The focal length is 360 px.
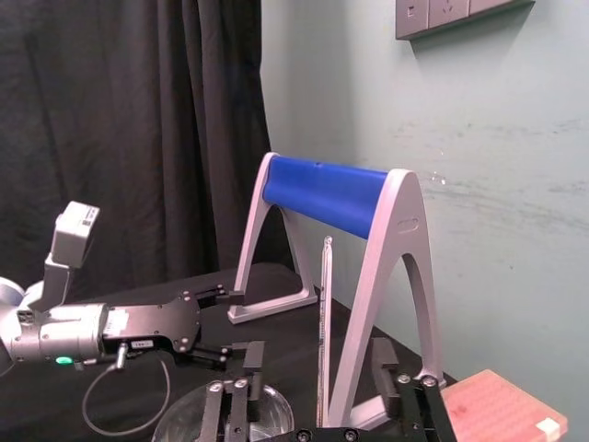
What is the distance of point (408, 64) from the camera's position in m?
0.773

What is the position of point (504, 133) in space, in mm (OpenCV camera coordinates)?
(352, -160, 612)

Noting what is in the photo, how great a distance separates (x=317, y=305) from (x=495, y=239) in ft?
1.138

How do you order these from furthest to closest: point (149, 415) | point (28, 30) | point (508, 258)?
point (28, 30) → point (508, 258) → point (149, 415)

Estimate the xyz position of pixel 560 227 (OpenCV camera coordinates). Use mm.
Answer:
(408, 2, 560)

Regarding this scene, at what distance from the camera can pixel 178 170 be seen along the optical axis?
1036 mm

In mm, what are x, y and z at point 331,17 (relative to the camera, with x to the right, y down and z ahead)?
(91, -567, 976)

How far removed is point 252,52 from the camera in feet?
3.348

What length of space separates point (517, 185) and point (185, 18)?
2.821 feet

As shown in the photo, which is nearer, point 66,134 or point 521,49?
point 521,49

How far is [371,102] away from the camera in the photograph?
89.3cm

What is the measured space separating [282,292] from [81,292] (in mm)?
860

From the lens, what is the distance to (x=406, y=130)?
0.807 meters

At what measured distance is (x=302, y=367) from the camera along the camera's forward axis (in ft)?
1.611

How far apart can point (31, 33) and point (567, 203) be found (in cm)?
136.1

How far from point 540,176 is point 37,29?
130.5 centimetres

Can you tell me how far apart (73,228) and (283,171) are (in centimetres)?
30.2

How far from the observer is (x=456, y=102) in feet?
2.249

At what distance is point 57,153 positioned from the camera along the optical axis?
110.5 centimetres

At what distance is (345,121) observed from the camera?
99.6cm

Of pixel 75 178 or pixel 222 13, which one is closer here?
pixel 222 13

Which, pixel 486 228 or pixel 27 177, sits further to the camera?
pixel 27 177

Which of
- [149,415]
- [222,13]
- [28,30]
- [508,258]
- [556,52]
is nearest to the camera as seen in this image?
[149,415]
